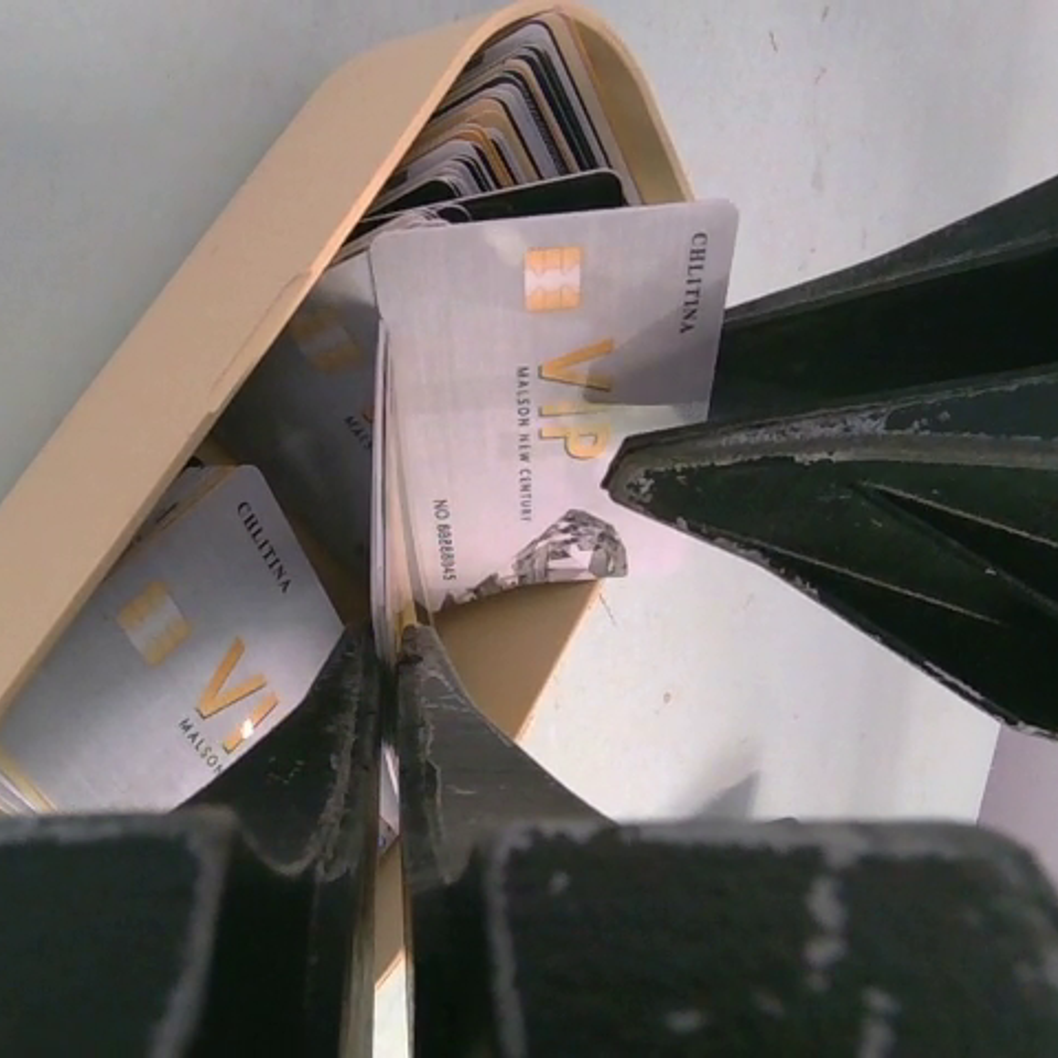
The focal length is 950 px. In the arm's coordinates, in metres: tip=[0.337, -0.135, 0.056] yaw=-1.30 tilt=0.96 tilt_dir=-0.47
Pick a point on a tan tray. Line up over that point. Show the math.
Tan tray: pixel (47, 545)
Spot straight below the gripper: (213, 582)
Error right in the image ≈ -0.044 m
Error up in the image ≈ 0.021 m
Image right, in the arm's axes = (cos(yaw), sin(yaw)) = (cos(-1.30), sin(-1.30)) = (0.267, -0.964)
Image up, in the arm's axes = (-sin(yaw), cos(yaw)) = (0.964, 0.267)
Move = error right × image right + error up × image up = -0.044 × (0.267, -0.964) + 0.021 × (0.964, 0.267) = (0.008, 0.048) m
Target = tip + move = (0.337, -0.135) + (0.008, 0.048) = (0.345, -0.087) m
Length of the move = √(0.008² + 0.048²) = 0.049 m
Already lined up (within 0.02 m)? 0.049 ≥ 0.02, so no
